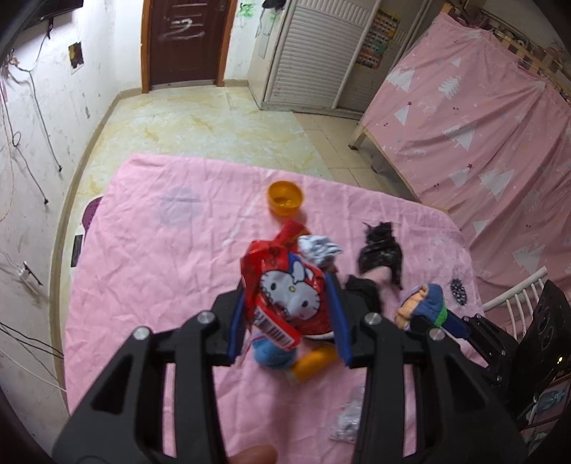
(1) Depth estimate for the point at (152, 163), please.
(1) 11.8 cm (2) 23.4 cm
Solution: 2
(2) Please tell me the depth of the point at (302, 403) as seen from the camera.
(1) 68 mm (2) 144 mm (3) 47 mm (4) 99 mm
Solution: 2
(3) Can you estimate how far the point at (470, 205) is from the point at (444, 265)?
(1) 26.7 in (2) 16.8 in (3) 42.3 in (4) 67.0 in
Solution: 3
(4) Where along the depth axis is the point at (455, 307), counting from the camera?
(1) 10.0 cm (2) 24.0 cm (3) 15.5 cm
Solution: 2
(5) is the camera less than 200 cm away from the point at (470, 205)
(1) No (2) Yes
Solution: 2
